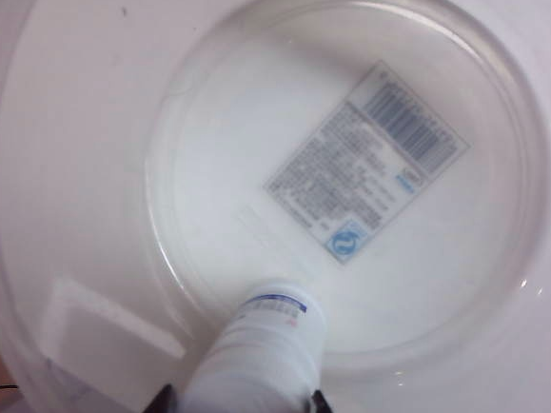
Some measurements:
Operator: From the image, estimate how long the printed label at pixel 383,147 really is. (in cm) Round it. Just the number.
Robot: 6
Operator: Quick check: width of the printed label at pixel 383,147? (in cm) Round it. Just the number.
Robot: 4
